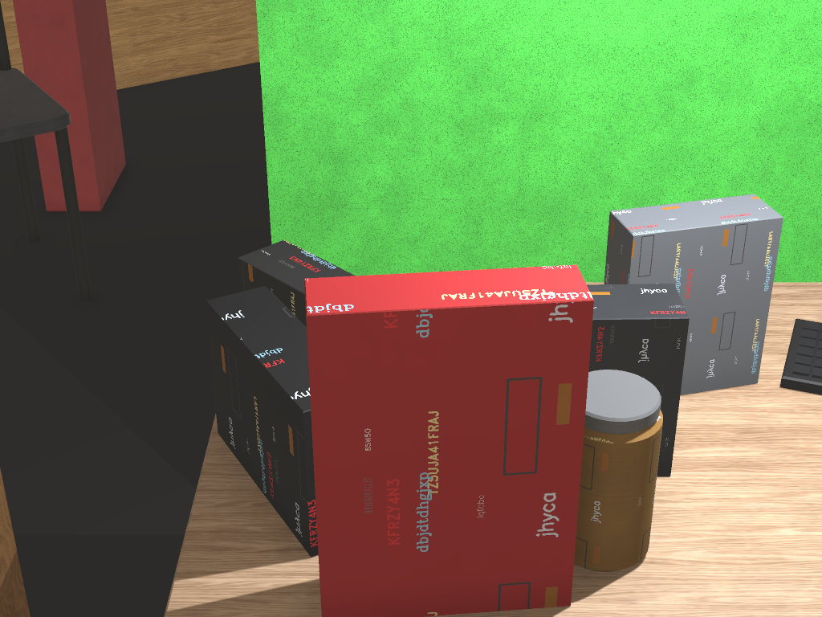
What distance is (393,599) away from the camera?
3.199ft

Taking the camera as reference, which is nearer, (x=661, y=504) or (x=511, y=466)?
(x=511, y=466)

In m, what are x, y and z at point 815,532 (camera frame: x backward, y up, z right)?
(-1.076, -0.193, 0.349)

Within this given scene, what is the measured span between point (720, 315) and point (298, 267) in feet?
1.470

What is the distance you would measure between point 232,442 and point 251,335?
0.457 ft

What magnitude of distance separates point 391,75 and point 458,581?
0.877m

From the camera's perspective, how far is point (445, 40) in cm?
164.9

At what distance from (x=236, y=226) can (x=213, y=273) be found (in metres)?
0.268

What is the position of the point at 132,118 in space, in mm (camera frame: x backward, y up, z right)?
(-4023, 611, -898)

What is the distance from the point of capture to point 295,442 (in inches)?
39.85

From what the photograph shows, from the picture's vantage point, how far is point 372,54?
1659 millimetres

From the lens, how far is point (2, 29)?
116.65 inches

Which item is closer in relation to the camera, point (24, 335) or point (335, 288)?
point (335, 288)

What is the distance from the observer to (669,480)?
3.743 ft

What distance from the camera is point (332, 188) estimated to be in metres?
1.753

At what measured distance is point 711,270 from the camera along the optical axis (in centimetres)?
119.9

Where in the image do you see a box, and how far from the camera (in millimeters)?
[706,277], 1202 millimeters

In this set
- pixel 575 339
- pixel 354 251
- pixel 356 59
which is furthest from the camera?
pixel 354 251
